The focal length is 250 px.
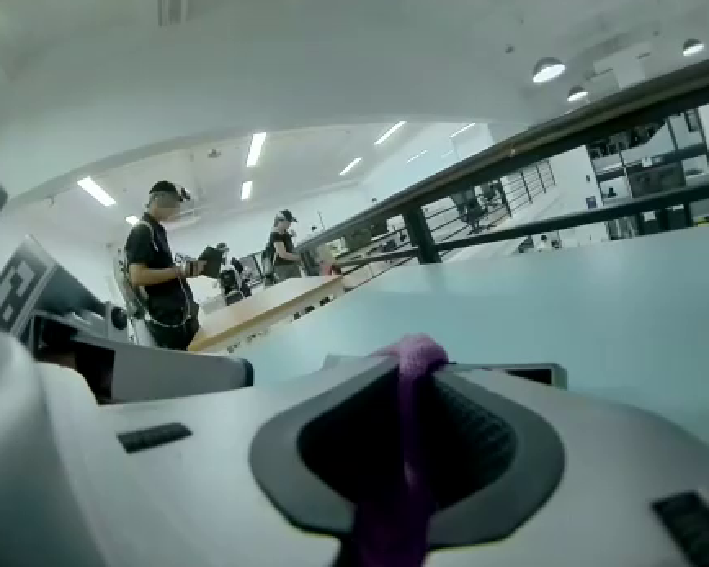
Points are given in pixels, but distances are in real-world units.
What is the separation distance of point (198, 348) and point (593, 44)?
21.502 feet

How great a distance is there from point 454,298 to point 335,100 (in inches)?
107.32

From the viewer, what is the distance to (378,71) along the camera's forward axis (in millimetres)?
2281

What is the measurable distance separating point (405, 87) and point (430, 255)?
2961mm

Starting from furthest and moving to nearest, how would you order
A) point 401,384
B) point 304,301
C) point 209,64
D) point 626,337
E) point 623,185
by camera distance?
1. point 623,185
2. point 209,64
3. point 304,301
4. point 626,337
5. point 401,384

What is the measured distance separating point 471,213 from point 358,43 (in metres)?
3.023

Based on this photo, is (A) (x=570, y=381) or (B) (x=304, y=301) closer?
(A) (x=570, y=381)

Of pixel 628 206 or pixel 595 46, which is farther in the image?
pixel 595 46

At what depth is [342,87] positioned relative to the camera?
2.216 meters

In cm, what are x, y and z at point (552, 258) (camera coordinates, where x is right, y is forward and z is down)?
(38.7, 38.4, -3.3)

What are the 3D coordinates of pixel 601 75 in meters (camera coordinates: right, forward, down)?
(4.824, 2.153, -4.011)

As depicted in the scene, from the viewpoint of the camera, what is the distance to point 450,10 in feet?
5.858

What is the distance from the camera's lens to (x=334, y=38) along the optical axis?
1939mm

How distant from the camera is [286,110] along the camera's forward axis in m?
2.081

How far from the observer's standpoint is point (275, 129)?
2150 mm

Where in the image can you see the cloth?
[394,508]

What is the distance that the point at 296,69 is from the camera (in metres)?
1.964

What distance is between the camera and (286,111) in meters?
2.085
